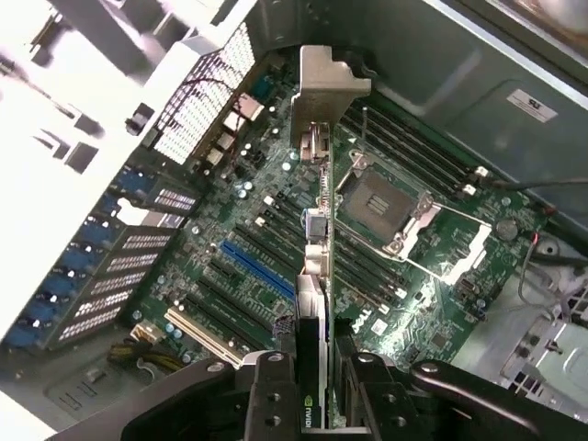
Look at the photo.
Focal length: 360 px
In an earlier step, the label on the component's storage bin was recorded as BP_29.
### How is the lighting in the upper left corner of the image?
Very bright and overexposed.

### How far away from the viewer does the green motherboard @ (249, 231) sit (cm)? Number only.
34.9

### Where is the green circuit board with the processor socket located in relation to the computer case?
The green circuit board is inside the computer case.

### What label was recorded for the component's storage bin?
The recorded storage bin label was BP_29.

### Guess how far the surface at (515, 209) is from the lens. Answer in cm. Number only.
34.4

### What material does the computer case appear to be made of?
The computer case appears to be made of metal.

